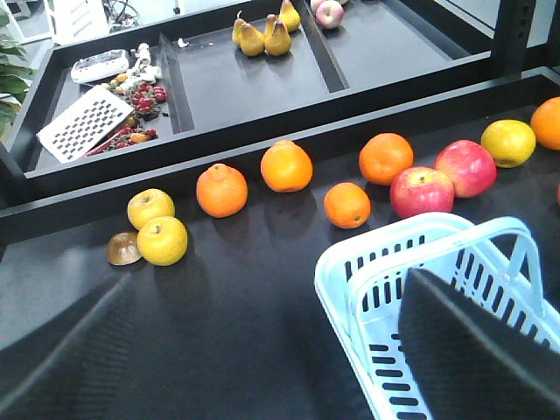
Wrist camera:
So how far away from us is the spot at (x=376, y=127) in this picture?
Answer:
83.3 cm
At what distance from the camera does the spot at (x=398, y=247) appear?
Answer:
52.6 cm
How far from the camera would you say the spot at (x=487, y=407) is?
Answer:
7.0 cm
